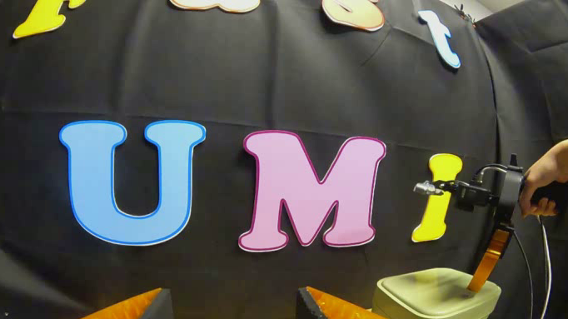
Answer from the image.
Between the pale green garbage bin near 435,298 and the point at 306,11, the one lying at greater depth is the point at 306,11.
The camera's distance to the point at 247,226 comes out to 542 mm.
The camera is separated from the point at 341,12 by 652 mm.
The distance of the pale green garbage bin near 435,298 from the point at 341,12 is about 794 mm.
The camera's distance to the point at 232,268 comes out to 548 mm.
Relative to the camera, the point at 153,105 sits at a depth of 497 mm.
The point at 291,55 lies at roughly 582 mm from the camera.
